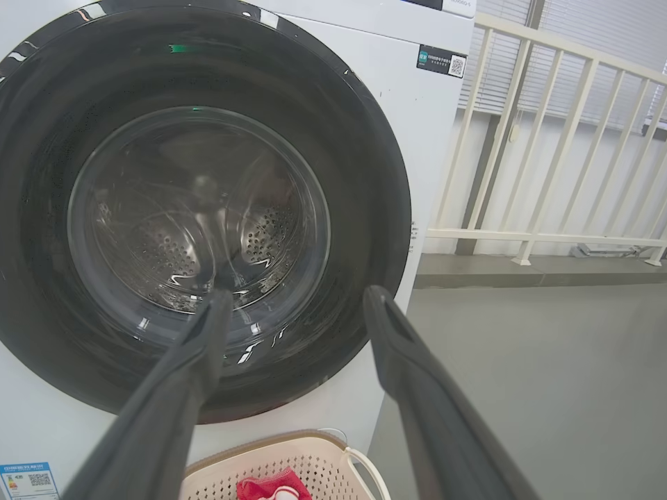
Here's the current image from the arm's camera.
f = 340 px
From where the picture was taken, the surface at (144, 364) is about 0.383 m away.
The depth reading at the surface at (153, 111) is 0.318 m.
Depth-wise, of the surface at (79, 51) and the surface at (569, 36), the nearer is the surface at (79, 51).
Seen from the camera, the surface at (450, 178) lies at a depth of 1.437 m.
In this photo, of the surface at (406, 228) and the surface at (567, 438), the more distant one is the surface at (567, 438).
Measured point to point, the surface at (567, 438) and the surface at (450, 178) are 0.960 m apart.
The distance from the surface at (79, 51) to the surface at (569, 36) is 1.772 m.
